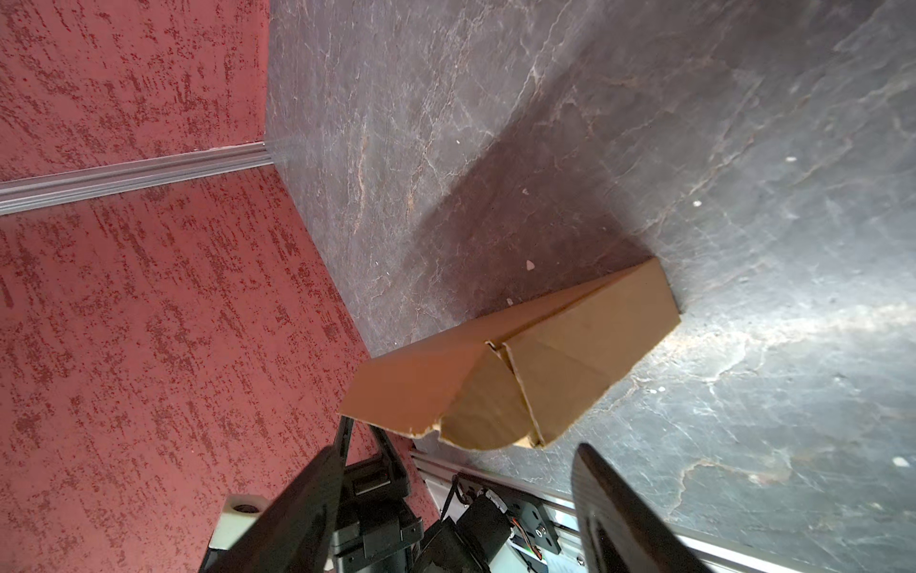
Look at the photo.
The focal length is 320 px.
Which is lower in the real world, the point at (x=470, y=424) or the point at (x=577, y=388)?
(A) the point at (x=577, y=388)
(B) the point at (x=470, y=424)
(A) the point at (x=577, y=388)
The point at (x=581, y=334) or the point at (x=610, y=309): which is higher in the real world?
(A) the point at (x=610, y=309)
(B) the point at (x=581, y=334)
(B) the point at (x=581, y=334)
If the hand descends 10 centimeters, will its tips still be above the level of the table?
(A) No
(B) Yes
(B) Yes
